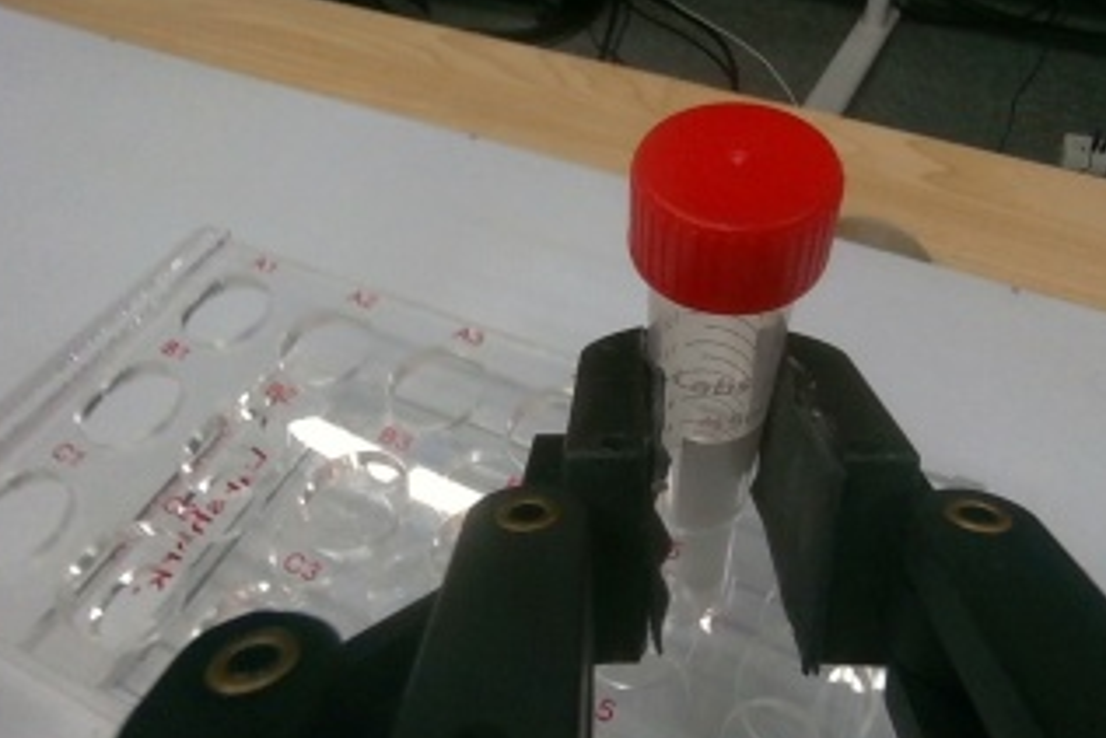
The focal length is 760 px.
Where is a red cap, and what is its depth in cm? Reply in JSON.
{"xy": [740, 176], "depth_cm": 5.9}
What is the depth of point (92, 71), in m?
0.334
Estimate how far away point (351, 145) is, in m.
0.295
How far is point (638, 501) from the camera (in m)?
0.076
